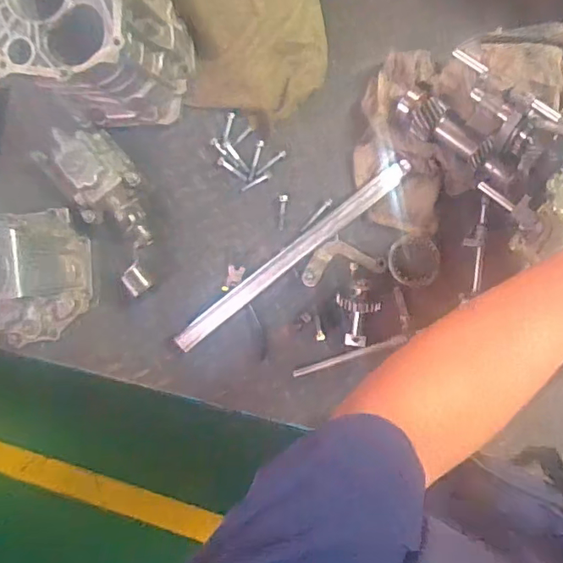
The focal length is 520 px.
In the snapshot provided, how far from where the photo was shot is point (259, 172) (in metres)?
0.711

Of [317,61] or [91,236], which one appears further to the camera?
[91,236]

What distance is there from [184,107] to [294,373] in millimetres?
398

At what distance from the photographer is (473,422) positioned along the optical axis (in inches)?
13.01

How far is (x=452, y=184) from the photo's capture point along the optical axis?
2.139 ft

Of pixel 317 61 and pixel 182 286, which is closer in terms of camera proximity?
pixel 317 61

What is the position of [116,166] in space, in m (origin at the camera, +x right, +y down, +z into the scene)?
(-0.220, -0.157, 0.713)

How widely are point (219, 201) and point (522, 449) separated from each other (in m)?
0.533

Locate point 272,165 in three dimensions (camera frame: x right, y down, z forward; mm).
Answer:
(-12, -160, 706)

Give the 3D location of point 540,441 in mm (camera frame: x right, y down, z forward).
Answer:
(348, 214, 679)

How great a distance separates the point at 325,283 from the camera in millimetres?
710

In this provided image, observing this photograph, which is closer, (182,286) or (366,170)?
(366,170)

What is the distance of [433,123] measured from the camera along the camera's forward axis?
61.6 centimetres

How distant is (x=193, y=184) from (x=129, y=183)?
0.273 feet

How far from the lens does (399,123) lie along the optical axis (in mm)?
643

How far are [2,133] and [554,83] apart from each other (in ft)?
2.416

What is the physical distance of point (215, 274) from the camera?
736mm

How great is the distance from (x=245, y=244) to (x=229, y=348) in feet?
0.481

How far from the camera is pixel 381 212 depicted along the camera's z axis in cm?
67.5

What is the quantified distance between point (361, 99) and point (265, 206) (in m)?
0.194

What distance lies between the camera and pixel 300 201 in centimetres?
71.0
